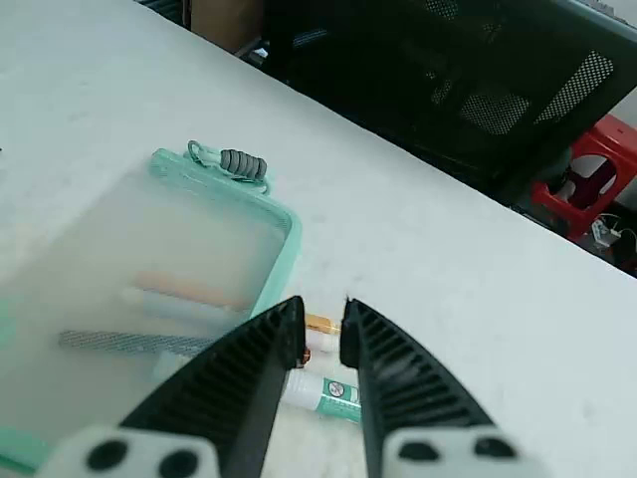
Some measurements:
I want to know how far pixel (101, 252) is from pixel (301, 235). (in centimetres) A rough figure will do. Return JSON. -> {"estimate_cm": 15}
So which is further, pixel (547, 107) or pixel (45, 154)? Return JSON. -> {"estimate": "pixel (547, 107)"}
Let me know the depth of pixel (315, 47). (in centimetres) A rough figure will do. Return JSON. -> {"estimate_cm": 65}
